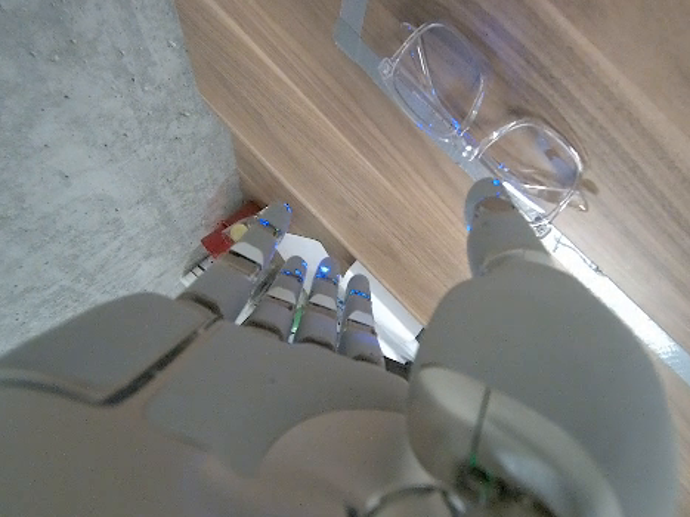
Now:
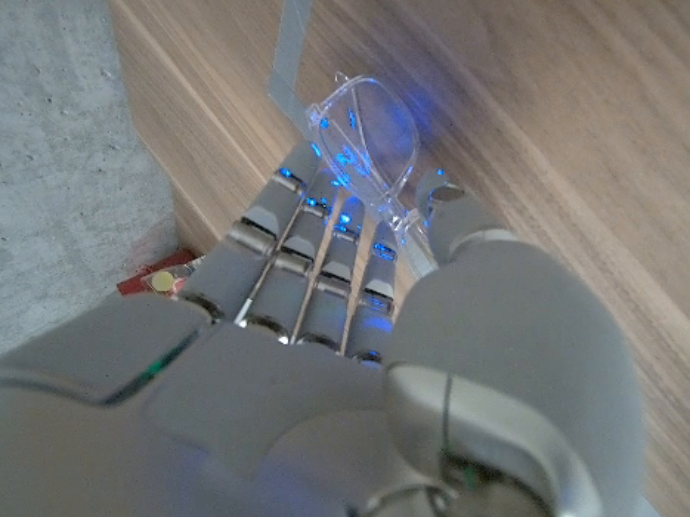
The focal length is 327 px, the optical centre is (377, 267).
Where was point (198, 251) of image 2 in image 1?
[262, 202]
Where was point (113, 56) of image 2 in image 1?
[175, 26]
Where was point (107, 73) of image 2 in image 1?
[172, 43]
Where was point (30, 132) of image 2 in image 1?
[123, 112]
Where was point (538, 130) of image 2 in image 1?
[610, 43]
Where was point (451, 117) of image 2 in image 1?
[521, 41]
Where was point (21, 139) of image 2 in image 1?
[117, 120]
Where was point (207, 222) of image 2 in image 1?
[274, 171]
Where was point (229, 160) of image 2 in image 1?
[296, 111]
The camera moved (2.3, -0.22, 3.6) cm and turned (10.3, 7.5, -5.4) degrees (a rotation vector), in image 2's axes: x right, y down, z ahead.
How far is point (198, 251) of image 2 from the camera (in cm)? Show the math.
Match in image 1: (262, 202)
Lens distortion: small
Without the rotation = (262, 202) rotated by (-10.3, -7.5, 5.4) degrees = (219, 247)
Disparity in x = 219 - 198 = 21 px
Pixels from centre = 219 - 377 = -158 px
Depth = (focal length * move right - pixels from centre * move ahead) / disparity = (327 * 2.3 - (-158) * 3.6) / 21 = (752.1 - (-568.8)) / 21 = 1320.9 / 21 = 62.9 cm
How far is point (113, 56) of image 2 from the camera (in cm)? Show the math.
Match in image 1: (175, 26)
Lens distortion: small, but non-square pixels can throw off triangulation
Depth ~ 34.9 cm
